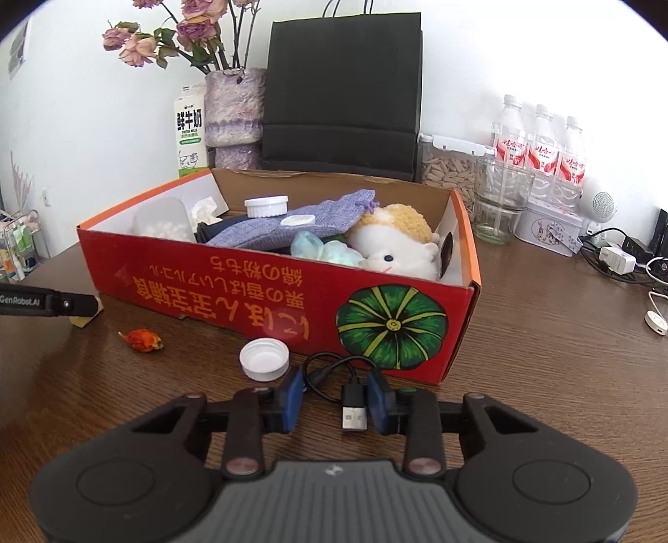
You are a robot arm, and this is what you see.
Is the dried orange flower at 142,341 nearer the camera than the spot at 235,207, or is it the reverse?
dried orange flower at 142,341

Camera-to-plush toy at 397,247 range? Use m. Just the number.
0.228

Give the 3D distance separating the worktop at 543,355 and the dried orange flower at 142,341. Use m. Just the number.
0.296

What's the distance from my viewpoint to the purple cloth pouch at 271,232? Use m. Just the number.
0.176

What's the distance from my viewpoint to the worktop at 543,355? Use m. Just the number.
0.200

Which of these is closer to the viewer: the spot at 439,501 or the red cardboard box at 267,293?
spot at 439,501

